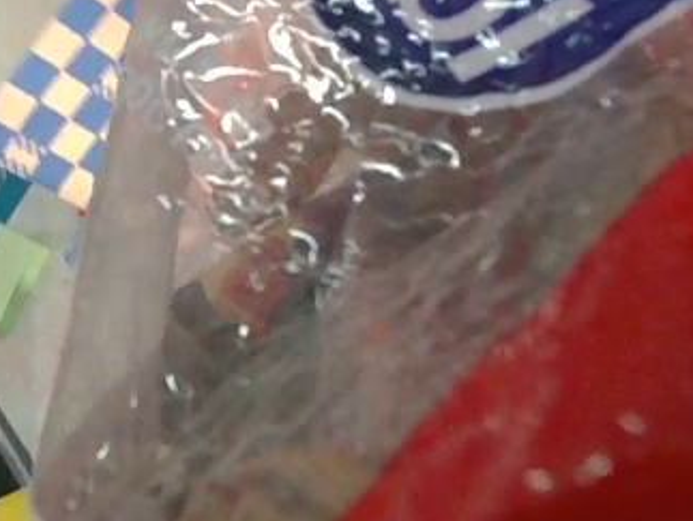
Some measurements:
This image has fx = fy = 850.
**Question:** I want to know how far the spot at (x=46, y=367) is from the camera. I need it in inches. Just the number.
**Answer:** 24.4

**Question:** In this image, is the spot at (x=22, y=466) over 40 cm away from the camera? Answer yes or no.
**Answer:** yes

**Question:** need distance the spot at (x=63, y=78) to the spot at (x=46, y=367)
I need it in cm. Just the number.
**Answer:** 42.7

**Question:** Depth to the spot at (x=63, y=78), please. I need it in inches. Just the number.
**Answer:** 9.5

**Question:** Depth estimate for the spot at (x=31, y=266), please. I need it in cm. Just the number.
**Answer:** 66.6

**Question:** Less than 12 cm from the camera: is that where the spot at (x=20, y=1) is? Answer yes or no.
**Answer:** no

